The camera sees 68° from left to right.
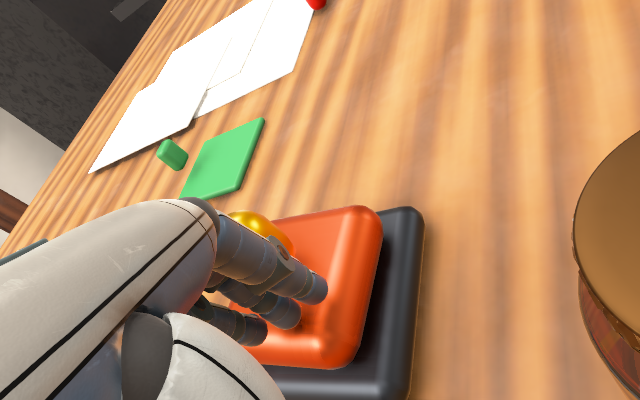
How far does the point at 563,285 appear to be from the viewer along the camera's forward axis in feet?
0.673

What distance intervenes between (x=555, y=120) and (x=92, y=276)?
0.251 meters

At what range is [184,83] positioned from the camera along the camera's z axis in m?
0.682

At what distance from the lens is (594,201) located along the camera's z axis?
0.399ft

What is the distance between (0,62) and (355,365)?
197.6cm

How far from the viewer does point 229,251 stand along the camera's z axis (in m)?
0.140

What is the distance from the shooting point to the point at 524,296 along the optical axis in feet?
0.698

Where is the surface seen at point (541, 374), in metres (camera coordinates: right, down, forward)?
(0.089, 0.070, 0.190)

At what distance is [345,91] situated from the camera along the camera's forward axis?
41.2 cm

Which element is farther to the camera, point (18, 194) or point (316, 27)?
point (18, 194)

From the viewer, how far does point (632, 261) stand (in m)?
0.108

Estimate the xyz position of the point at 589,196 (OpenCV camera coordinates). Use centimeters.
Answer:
(7.0, -0.1, 12.3)

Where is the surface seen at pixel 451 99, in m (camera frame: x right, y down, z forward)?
(0.089, -0.068, 0.321)

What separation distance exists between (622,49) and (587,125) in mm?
54

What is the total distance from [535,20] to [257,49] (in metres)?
0.366

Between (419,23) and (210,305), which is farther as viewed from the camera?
(419,23)

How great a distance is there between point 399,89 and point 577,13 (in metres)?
0.125

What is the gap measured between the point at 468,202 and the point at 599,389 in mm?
113

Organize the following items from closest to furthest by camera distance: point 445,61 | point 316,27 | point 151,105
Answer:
1. point 445,61
2. point 316,27
3. point 151,105

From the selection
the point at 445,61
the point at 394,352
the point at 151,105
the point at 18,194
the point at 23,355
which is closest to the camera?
the point at 23,355

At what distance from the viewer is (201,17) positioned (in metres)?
0.891

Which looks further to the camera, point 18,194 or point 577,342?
point 18,194

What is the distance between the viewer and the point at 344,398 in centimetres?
21.7
